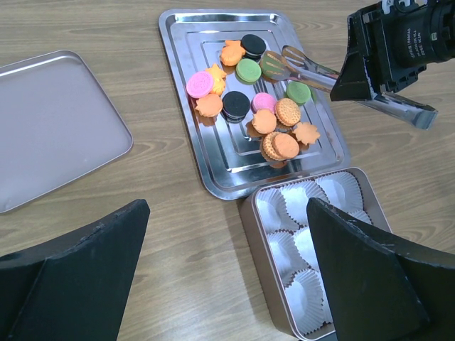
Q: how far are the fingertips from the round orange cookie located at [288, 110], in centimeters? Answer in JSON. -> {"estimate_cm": 34.7}
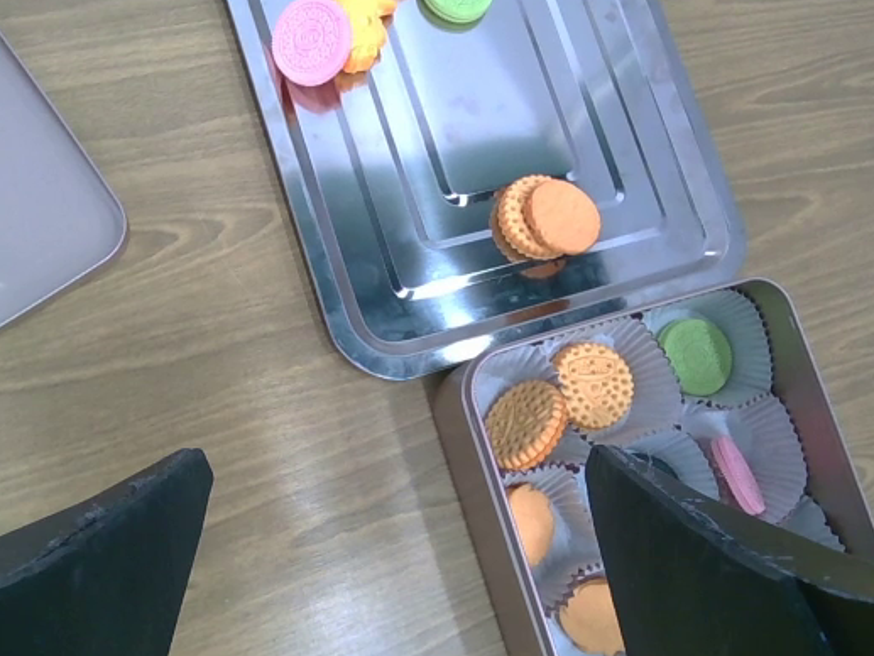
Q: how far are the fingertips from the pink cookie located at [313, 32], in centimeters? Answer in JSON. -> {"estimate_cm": 28.5}
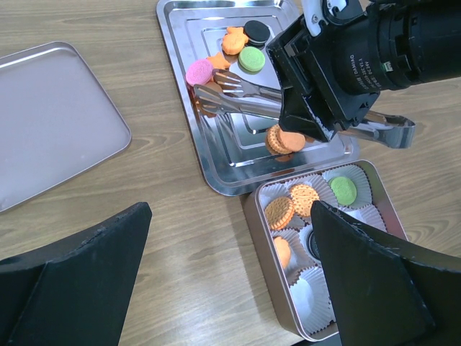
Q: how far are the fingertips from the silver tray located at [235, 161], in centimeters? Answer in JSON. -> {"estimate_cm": 25.9}
